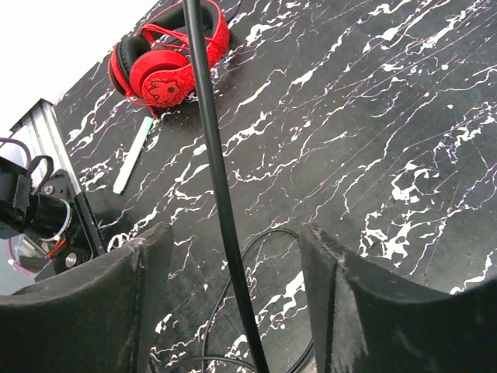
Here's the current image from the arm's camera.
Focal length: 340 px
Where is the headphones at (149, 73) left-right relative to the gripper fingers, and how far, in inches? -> 4.8in to the left
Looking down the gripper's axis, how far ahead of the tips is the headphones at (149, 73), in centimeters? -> Around 31.8cm
